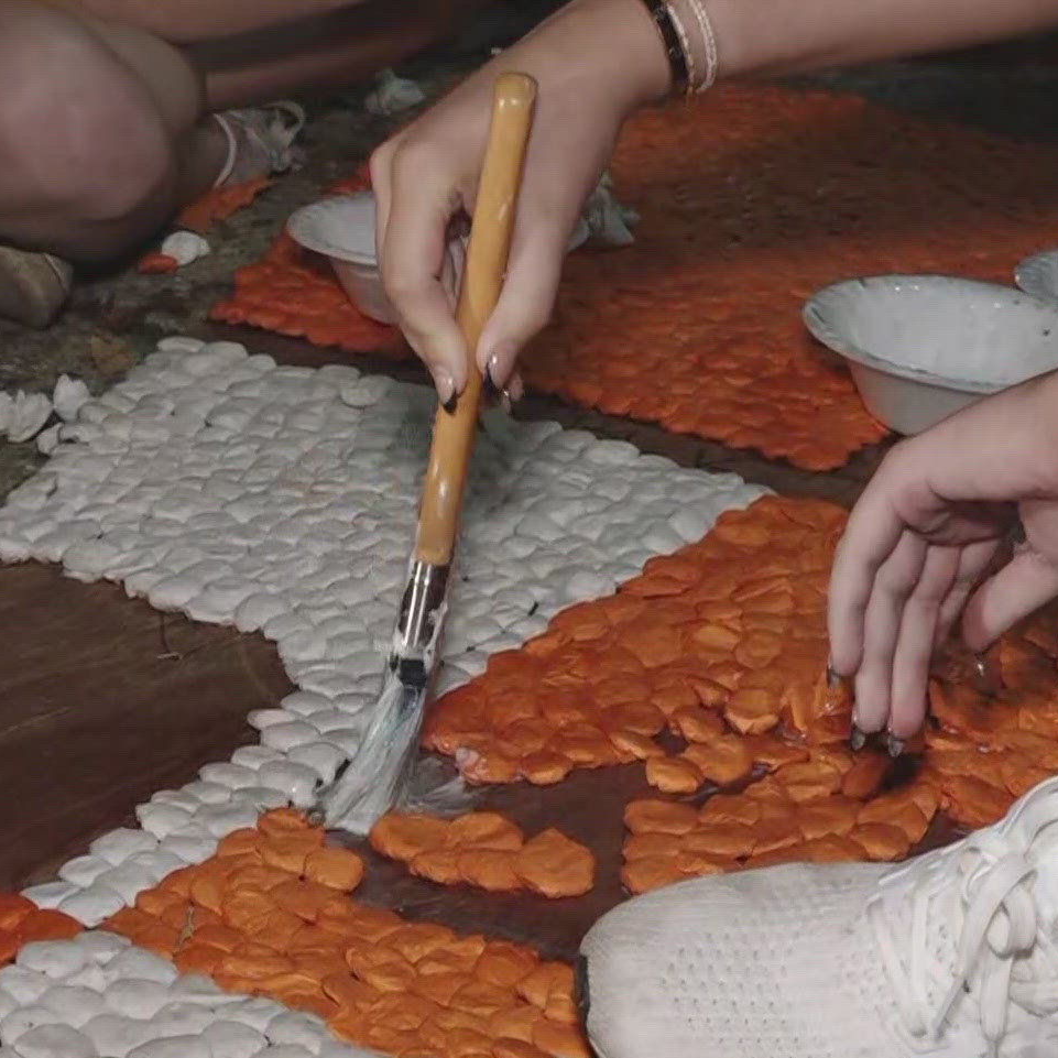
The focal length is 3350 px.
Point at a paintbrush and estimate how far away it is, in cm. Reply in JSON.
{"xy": [438, 493], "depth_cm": 113.0}
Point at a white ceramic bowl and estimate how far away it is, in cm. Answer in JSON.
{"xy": [939, 341], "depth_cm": 147.3}
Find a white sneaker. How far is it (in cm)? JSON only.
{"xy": [895, 993], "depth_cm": 105.1}
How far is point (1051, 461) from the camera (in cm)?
99.3
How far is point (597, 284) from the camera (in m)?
1.591
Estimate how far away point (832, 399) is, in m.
1.475
